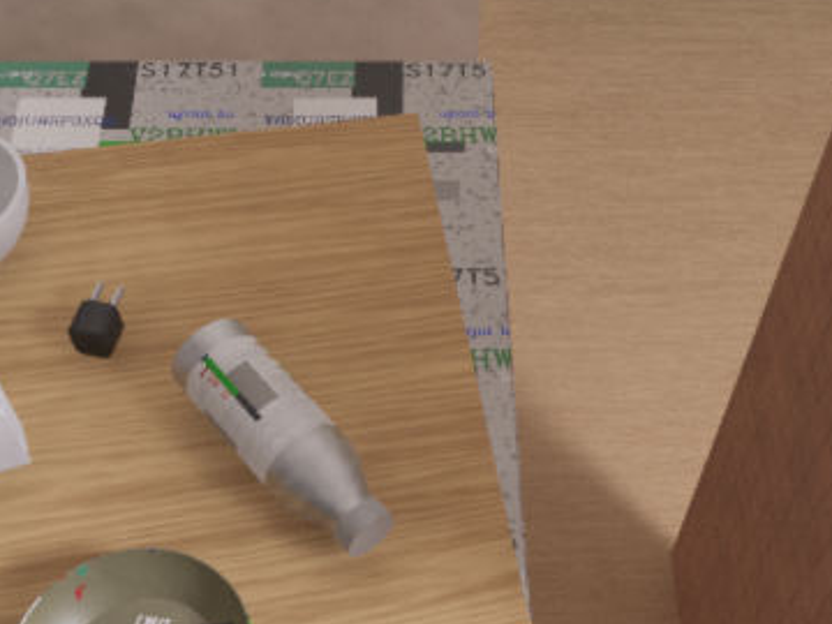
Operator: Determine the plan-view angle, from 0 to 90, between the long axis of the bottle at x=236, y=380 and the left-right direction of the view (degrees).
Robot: 51 degrees
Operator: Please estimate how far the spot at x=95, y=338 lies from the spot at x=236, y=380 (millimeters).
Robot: 100 mm
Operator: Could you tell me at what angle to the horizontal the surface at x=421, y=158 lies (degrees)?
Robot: 1 degree
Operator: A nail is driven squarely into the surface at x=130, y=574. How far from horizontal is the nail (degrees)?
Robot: 40 degrees
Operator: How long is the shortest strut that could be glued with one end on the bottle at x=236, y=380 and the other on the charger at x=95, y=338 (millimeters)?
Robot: 48 mm
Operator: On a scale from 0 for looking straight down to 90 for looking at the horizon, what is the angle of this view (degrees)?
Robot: 35 degrees
